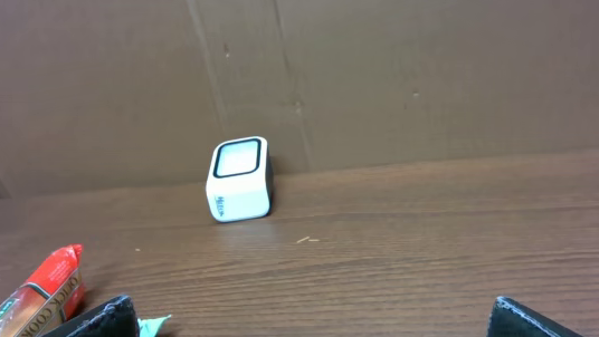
the white barcode scanner located at (240, 184) approach depth from the gripper tips = 39.9 cm
depth at the long orange packet located at (39, 307) = 35.5 cm
lateral correction for the white barcode scanner located at (240, 184) = left
left/right shift for the long orange packet located at (39, 307) = left: 26.9 cm
